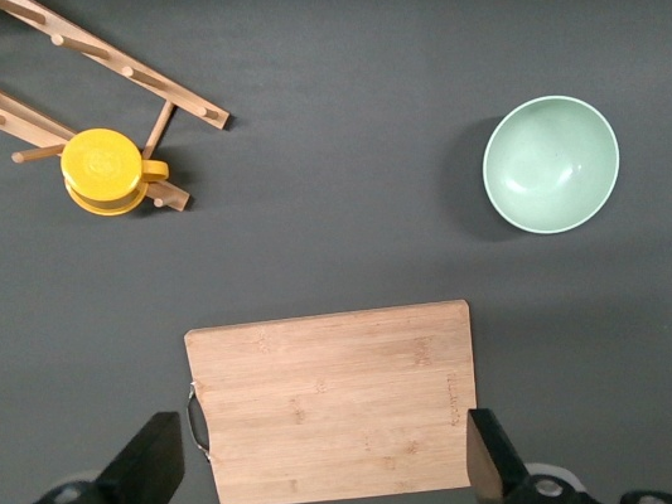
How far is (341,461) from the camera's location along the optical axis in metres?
0.594

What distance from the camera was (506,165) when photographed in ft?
1.682

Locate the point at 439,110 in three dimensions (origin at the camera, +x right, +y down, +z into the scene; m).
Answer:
(0.111, -0.152, 0.520)

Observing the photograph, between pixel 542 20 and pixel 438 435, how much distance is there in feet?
1.566

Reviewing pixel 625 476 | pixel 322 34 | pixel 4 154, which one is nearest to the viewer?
pixel 322 34

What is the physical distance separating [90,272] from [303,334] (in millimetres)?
258

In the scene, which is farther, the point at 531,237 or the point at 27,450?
the point at 27,450

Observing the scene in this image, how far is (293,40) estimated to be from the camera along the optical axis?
515mm

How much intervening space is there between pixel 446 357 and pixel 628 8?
418 mm

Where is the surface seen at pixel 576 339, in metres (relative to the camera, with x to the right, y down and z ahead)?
(0.284, 0.103, 0.561)

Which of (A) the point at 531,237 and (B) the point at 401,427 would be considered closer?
(A) the point at 531,237

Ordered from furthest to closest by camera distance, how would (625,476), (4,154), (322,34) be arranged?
1. (625,476)
2. (4,154)
3. (322,34)

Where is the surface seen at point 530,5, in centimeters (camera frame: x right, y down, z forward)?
(20.1, -25.4, 49.5)

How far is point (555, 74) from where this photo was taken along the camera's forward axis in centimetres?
50.6

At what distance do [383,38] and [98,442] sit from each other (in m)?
0.589

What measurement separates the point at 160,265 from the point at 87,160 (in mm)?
161

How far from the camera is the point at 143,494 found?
12.5 centimetres

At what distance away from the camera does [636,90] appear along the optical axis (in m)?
0.505

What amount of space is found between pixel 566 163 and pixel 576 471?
15.17 inches

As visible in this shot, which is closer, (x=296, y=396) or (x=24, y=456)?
(x=296, y=396)

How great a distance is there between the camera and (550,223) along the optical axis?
50.0cm

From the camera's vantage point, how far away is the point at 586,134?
1.591 ft

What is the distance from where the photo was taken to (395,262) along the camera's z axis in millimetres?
555
